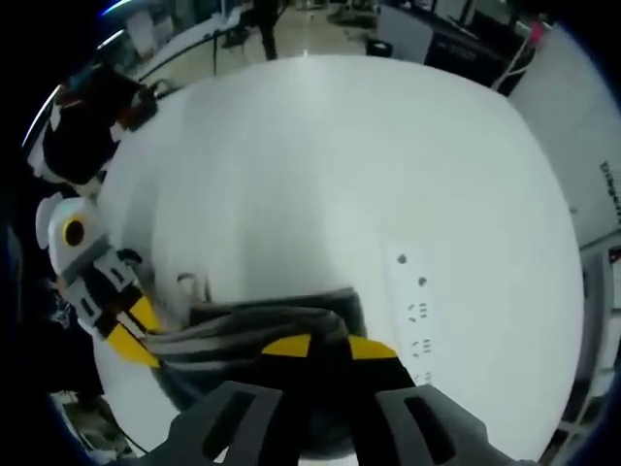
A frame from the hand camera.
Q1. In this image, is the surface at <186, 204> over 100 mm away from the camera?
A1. Yes

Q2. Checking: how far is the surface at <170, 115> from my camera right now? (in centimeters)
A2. 29.3 cm

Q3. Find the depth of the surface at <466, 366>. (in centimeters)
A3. 17.7 cm

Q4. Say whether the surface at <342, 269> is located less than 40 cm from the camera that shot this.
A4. Yes

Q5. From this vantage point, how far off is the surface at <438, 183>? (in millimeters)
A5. 240 mm

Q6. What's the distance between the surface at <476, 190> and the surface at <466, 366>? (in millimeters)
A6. 248 mm

